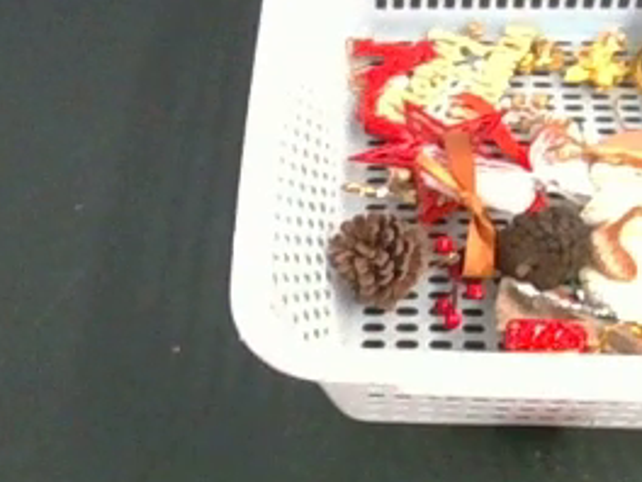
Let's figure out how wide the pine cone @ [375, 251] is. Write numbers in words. forty-two millimetres
